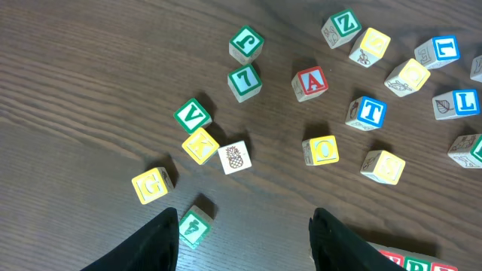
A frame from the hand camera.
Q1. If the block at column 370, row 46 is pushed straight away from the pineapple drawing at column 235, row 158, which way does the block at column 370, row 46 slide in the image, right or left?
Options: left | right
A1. right

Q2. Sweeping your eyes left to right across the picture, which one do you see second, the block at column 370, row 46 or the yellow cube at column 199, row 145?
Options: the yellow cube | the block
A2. the block

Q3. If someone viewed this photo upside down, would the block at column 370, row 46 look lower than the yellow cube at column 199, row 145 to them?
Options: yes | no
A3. yes

